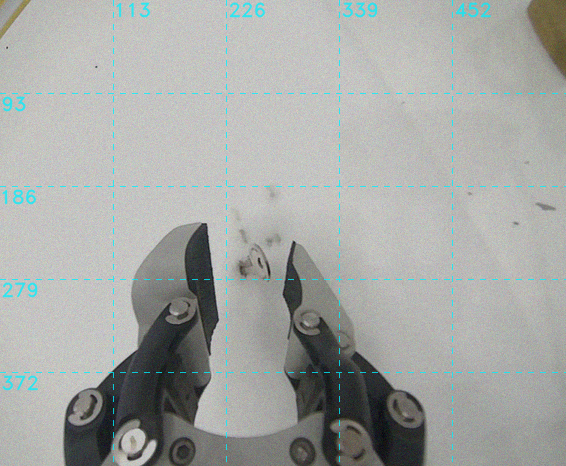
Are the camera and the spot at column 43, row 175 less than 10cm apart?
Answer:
Nope.
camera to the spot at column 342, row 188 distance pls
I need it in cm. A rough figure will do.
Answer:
15cm.
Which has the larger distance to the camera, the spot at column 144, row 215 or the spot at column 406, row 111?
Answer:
The spot at column 144, row 215.
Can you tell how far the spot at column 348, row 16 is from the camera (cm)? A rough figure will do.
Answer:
17cm.
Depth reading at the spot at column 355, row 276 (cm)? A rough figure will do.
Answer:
14cm.
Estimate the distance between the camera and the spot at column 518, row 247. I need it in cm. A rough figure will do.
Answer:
13cm.
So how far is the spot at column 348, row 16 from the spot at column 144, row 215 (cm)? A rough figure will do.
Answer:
17cm.
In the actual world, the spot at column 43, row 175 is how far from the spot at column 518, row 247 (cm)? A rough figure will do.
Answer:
32cm.
